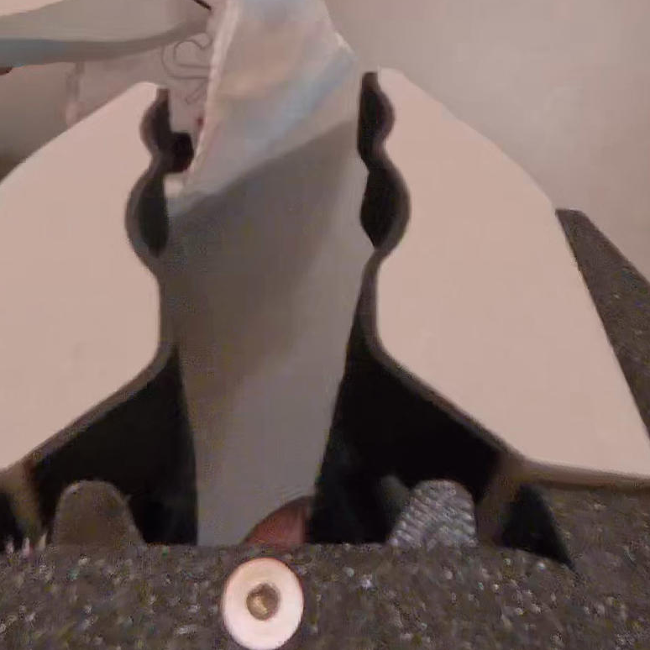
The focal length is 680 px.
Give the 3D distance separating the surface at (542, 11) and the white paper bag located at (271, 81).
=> 12.0 centimeters
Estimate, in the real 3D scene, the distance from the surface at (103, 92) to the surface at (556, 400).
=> 13.3 centimeters
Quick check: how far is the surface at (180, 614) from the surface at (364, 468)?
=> 13.5 centimeters
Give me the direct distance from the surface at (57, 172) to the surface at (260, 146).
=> 7.2 centimeters
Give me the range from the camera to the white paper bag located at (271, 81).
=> 14.6 centimeters
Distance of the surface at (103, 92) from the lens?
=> 15.9 centimeters
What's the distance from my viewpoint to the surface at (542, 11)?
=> 21.4 centimeters
